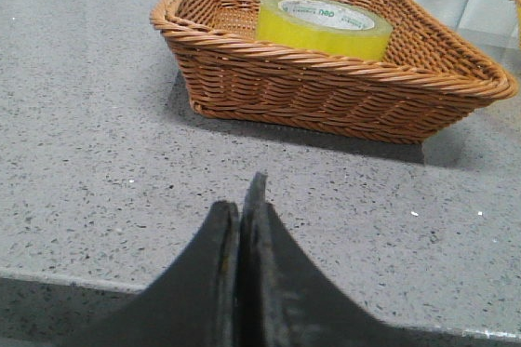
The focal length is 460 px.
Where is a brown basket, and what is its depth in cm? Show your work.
Pixel: (320, 95)
Endpoints: (154, 27), (513, 77)
Apparent span = sqrt((513 - 154)^2 + (77 - 27)^2) = 362 px
Real span ≈ 23.4 cm
Depth = focal length * real span / apparent span = 460 * 23.4 / 362 = 29.7 cm
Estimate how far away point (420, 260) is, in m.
0.227
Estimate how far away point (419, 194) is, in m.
0.280
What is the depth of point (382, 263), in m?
0.219
